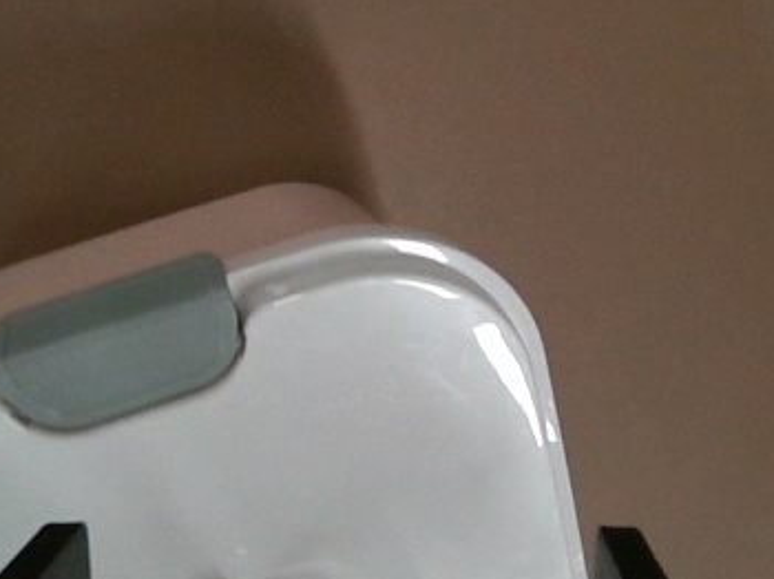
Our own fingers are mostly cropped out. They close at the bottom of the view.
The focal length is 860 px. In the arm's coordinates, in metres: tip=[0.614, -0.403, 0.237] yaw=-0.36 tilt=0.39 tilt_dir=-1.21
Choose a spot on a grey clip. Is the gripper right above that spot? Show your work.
Grey clip: pixel (91, 356)
Where the gripper would land: (277, 364)
Offset right in the picture ≈ -0.049 m
Offset up in the picture ≈ 0.010 m
Picture right, in the arm's axes = (cos(yaw), sin(yaw)) = (cos(-0.36), sin(-0.36)) = (0.936, -0.352)
Picture up, in the arm's axes = (-sin(yaw), cos(yaw)) = (0.352, 0.936)
Move = offset right × picture right + offset up × picture up = -0.049 × (0.936, -0.352) + 0.010 × (0.352, 0.936) = (-0.042, 0.027) m
Target = tip + move = (0.614, -0.403) + (-0.042, 0.027) = (0.572, -0.376) m
Length of the move = √((-0.042)² + 0.027²) = 0.050 m
Lined up (within 0.02 m)? 0.050 ≥ 0.02, so no
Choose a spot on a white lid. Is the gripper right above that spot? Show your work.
White lid: pixel (368, 478)
Where the gripper would land: (277, 364)
Offset right in the picture ≈ 0.025 m
Offset up in the picture ≈ -0.046 m
Picture right, in the arm's axes = (cos(yaw), sin(yaw)) = (cos(-0.36), sin(-0.36)) = (0.936, -0.352)
Picture up, in the arm's axes = (-sin(yaw), cos(yaw)) = (0.352, 0.936)
Move = offset right × picture right + offset up × picture up = 0.025 × (0.936, -0.352) + (-0.046) × (0.352, 0.936) = (0.007, -0.052) m
Target = tip + move = (0.614, -0.403) + (0.007, -0.052) = (0.621, -0.455) m
Length of the move = √(0.007² + (-0.052)²) = 0.052 m
Lined up (within 0.02 m)? 0.052 ≥ 0.02, so no
